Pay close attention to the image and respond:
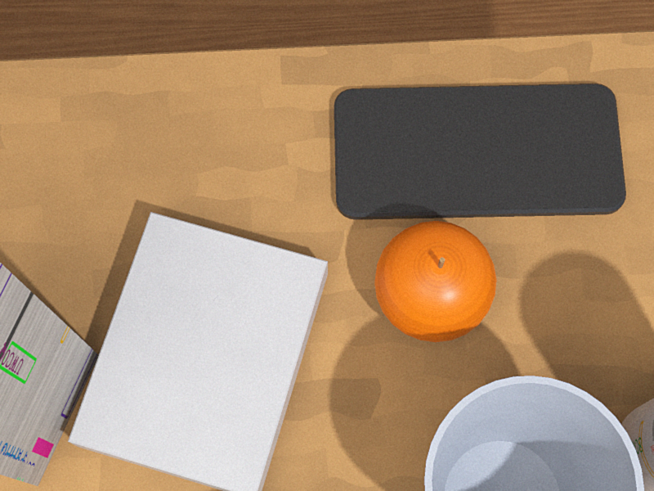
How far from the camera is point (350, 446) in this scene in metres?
0.54

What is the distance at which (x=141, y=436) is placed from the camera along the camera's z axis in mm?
520

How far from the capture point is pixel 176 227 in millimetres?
551

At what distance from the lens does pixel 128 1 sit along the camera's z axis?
5.007ft

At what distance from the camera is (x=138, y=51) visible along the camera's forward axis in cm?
150.3

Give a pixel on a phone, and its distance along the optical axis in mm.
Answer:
(477, 151), 580 mm

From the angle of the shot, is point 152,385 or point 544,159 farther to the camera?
point 544,159

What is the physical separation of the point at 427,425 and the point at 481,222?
113 millimetres

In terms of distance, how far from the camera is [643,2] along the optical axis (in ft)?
4.98

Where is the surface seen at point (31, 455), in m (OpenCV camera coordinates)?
(-0.140, 0.099, 0.509)

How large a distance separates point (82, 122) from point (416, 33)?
0.97m

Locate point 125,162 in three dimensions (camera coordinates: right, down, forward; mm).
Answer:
(-111, -46, 588)

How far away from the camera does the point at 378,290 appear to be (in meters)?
0.53

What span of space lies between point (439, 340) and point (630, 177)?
0.486ft

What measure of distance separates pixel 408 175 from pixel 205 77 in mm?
129

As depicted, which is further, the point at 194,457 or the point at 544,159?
the point at 544,159

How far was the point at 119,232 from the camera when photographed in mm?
576

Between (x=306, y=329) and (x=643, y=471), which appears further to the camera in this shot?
(x=306, y=329)
